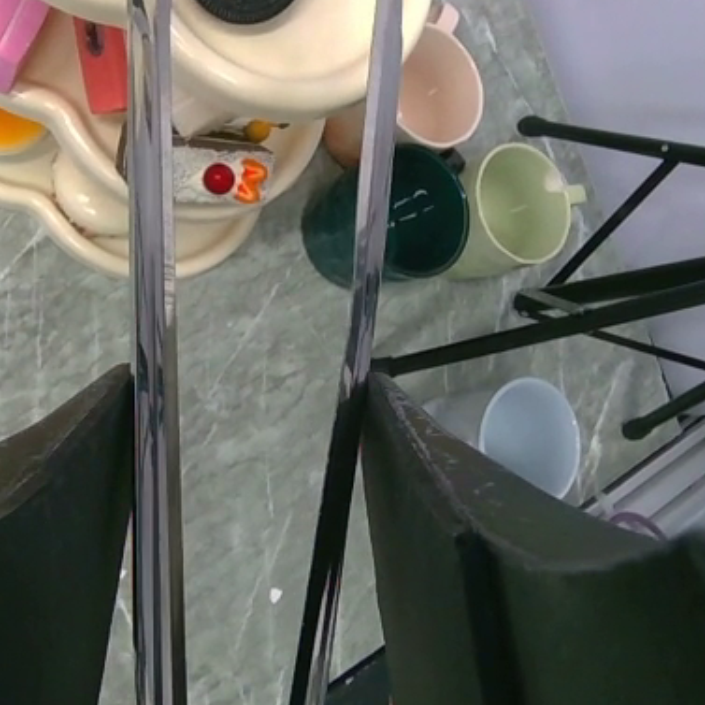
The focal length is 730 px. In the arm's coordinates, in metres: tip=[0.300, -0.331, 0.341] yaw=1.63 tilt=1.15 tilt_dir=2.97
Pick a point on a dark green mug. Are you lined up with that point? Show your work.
Dark green mug: at (427, 201)
Spot straight below the gripper: (21, 427)
Error right in the picture ≈ 0.244 m
Error up in the picture ≈ 0.160 m
Picture right, in the arm's axes = (cos(yaw), sin(yaw)) = (cos(1.63), sin(1.63)) = (-0.059, 0.998)
Picture up, in the arm's axes = (-sin(yaw), cos(yaw)) = (-0.998, -0.059)
Move = error right · picture right + error up · picture up = 0.244 · (-0.059, 0.998) + 0.160 · (-0.998, -0.059) = (-0.174, 0.234) m
Goal = tip + move = (0.300, -0.331) + (-0.174, 0.234) = (0.126, -0.097) m
Distance to move = √((-0.174)² + 0.234²) = 0.292 m
Lined up (within 0.02 m)? 0.292 ≥ 0.02, so no
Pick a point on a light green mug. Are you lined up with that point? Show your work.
Light green mug: at (522, 201)
Spot straight below the gripper: (21, 427)
Error right in the picture ≈ 0.330 m
Error up in the picture ≈ 0.174 m
Picture right, in the arm's axes = (cos(yaw), sin(yaw)) = (cos(1.63), sin(1.63)) = (-0.059, 0.998)
Picture up, in the arm's axes = (-sin(yaw), cos(yaw)) = (-0.998, -0.059)
Move = error right · picture right + error up · picture up = 0.330 · (-0.059, 0.998) + 0.174 · (-0.998, -0.059) = (-0.193, 0.319) m
Goal = tip + move = (0.300, -0.331) + (-0.193, 0.319) = (0.107, -0.012) m
Distance to move = √((-0.193)² + 0.319²) = 0.373 m
Lined up (within 0.02 m)? 0.373 ≥ 0.02, so no
